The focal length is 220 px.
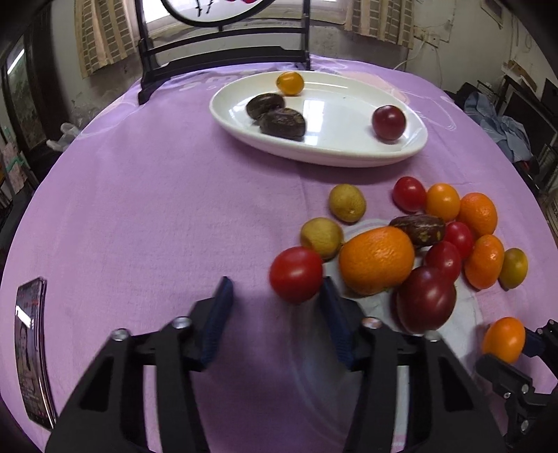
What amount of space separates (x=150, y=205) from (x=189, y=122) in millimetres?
139

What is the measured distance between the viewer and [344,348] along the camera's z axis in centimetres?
7.1

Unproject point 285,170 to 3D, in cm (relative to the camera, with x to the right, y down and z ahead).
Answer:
(0.8, -5.0, 17.9)

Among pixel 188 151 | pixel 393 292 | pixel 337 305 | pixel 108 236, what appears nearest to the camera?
pixel 337 305

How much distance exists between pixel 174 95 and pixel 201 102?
92 mm

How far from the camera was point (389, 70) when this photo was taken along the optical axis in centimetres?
40.1

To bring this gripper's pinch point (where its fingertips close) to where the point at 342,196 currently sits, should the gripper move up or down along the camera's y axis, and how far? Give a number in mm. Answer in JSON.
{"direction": "up", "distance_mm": 57}

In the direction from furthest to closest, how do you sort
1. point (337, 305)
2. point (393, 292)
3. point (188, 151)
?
1. point (188, 151)
2. point (393, 292)
3. point (337, 305)

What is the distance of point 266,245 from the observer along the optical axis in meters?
0.14

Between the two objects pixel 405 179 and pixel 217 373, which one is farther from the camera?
pixel 405 179

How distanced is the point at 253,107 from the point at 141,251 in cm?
16.9

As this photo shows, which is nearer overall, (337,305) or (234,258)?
(337,305)

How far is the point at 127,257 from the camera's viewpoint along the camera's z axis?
5.21 inches

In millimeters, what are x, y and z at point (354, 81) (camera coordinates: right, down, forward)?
(126, -236, 267)

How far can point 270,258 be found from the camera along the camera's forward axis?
0.443 feet

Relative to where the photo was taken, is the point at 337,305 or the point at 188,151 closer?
the point at 337,305

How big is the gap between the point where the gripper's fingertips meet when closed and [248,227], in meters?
0.04

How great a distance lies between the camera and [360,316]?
0.08 m

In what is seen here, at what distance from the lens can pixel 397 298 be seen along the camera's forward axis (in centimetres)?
10.4

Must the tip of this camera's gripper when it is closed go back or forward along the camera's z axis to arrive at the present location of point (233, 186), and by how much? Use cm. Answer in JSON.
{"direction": "forward", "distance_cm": 3.9}

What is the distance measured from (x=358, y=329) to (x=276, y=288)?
4.8cm

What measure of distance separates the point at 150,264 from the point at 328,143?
0.622ft

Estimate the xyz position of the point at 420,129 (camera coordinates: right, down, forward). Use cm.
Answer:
(16.5, -11.4, 18.5)

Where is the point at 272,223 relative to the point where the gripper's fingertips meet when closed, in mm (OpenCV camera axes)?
(-2, -39, 19)

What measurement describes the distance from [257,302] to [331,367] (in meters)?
0.06

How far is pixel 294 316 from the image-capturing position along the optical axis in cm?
11.5

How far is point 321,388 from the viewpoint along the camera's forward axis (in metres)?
0.09
